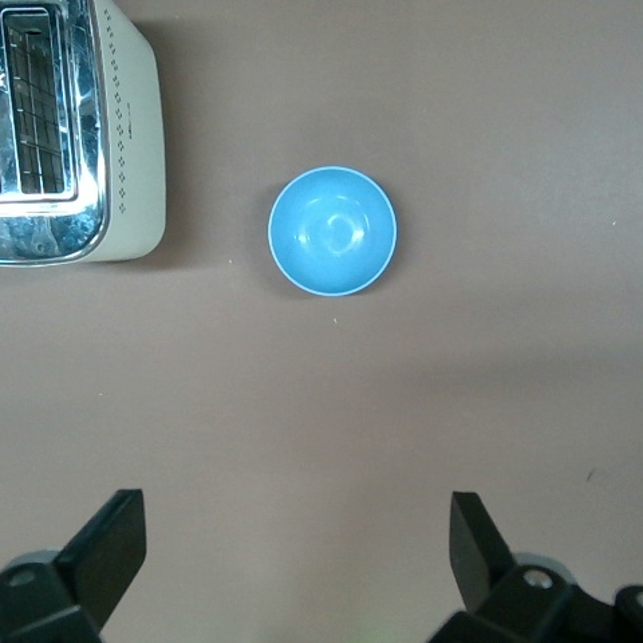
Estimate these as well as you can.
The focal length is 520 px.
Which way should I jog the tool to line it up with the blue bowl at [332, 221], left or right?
right
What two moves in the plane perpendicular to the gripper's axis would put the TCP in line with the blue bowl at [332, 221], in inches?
0.5 inches right / 5.6 inches up
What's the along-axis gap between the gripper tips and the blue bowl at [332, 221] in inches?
16.4 inches
